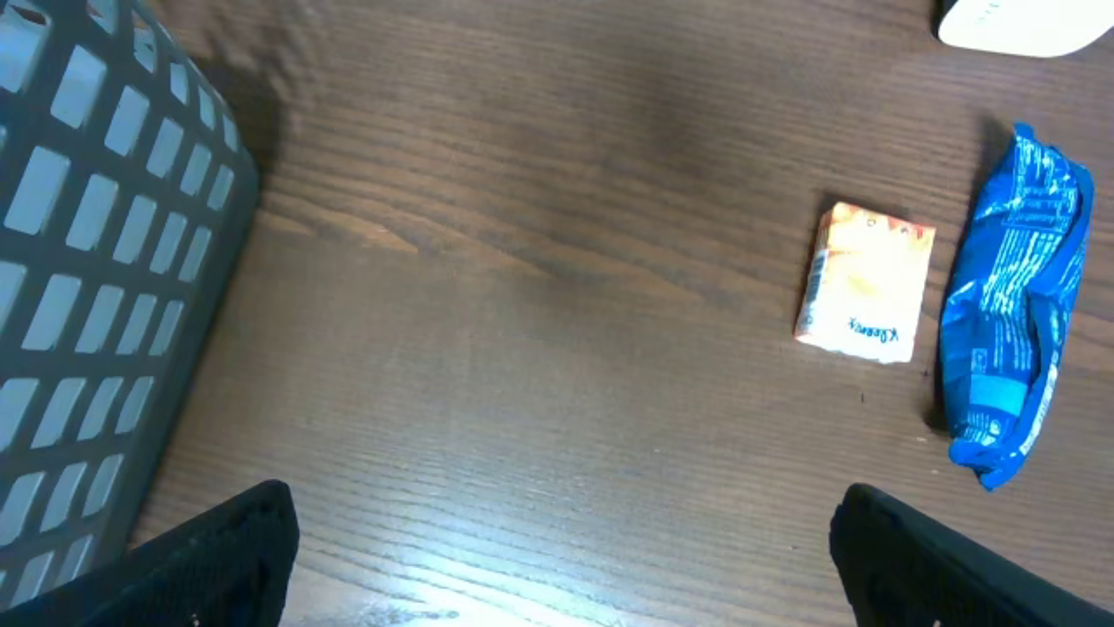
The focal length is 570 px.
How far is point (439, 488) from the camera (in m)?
0.306
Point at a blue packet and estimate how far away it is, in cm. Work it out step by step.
Pixel: (1019, 263)
Edge pixels: (971, 468), (1046, 147)
Span in the image = √((1046 − 971)² + (468 − 147)²) = 330 px
Physical span ≈ 17.5 cm
Depth = focal length × physical span / span in the image = 570 × 17.5 / 330 = 30.2 cm
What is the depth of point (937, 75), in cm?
34.1
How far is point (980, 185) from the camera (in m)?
0.331
